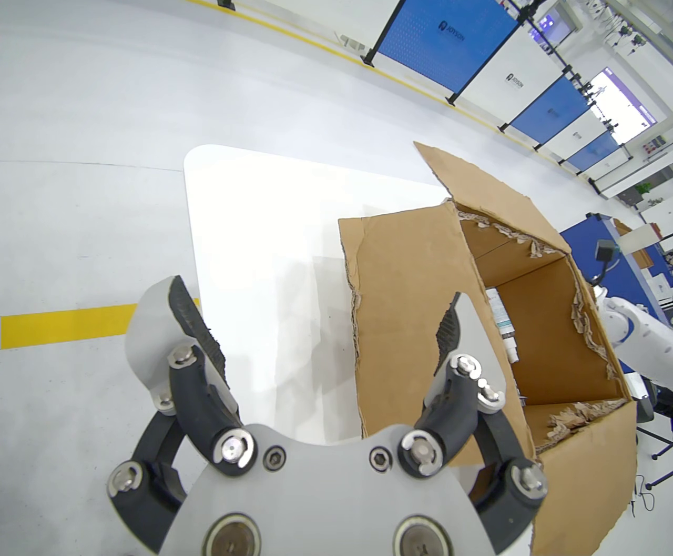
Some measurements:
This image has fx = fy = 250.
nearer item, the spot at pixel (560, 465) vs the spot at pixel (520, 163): the spot at pixel (560, 465)
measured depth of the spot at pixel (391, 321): 221 millimeters
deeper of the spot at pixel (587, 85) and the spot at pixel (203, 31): the spot at pixel (587, 85)
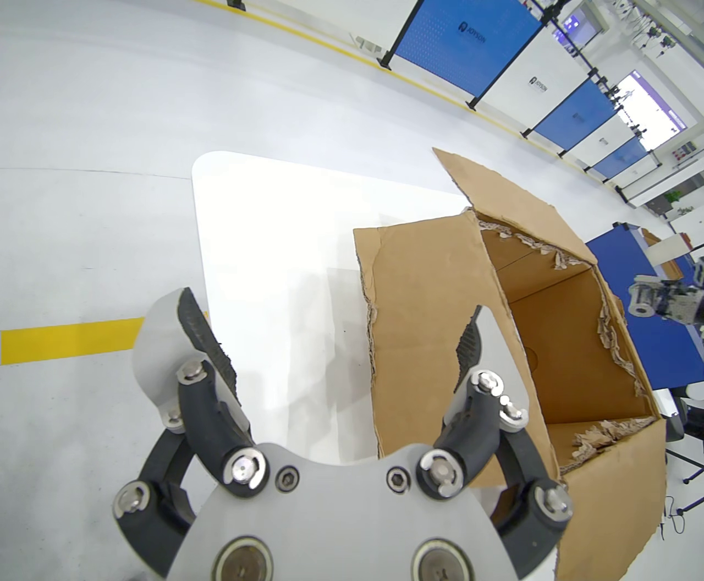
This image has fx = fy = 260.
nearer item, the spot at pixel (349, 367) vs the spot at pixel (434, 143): the spot at pixel (349, 367)
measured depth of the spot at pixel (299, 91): 1717 millimeters
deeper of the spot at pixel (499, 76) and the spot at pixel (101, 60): the spot at pixel (499, 76)
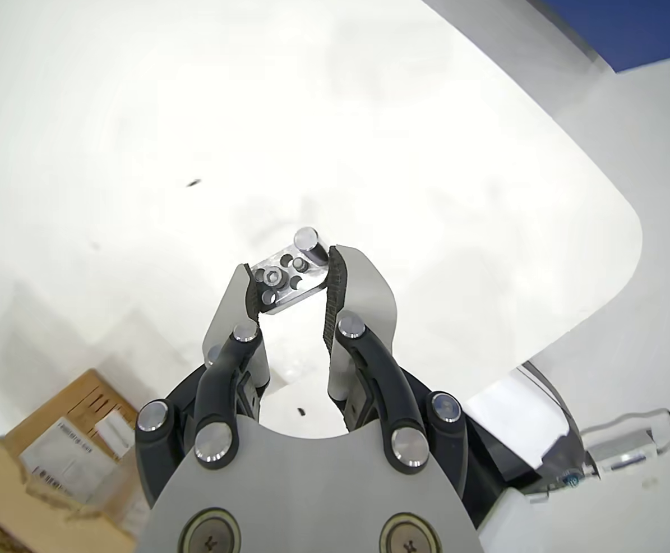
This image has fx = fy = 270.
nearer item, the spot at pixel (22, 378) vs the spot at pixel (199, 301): the spot at pixel (199, 301)
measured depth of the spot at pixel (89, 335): 297 millimeters
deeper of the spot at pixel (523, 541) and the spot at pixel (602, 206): the spot at pixel (523, 541)
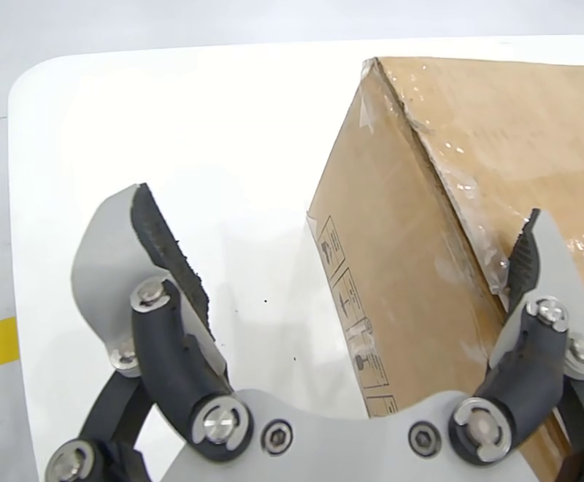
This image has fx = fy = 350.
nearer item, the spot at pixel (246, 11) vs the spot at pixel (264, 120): the spot at pixel (264, 120)
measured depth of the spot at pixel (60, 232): 257 millimeters
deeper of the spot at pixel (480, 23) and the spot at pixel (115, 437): the spot at pixel (480, 23)
